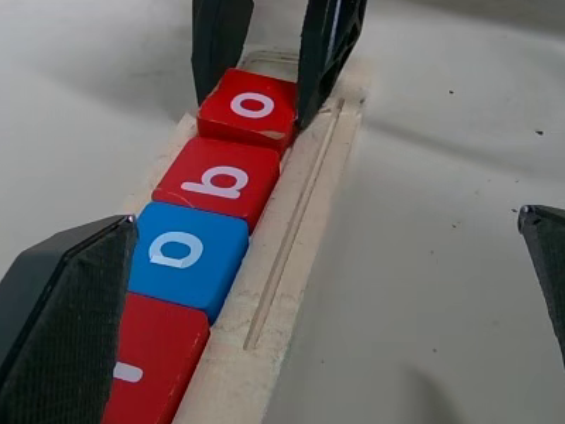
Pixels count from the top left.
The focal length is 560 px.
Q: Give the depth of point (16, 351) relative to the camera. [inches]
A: 2.4in
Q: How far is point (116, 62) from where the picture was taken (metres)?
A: 0.239m
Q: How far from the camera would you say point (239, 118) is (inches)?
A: 7.0in
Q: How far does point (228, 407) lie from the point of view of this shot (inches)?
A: 4.7in
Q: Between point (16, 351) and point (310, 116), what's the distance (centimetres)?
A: 13.6cm
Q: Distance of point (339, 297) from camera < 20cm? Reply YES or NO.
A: YES
